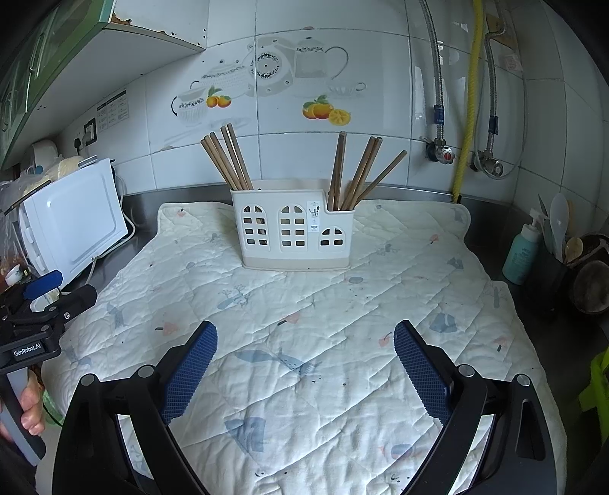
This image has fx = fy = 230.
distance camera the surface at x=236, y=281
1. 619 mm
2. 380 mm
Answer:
2
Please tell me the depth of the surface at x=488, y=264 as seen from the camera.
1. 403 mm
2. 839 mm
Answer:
1
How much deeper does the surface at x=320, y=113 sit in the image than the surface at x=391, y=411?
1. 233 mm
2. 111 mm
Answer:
1
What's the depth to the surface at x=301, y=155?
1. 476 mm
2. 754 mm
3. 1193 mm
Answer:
1
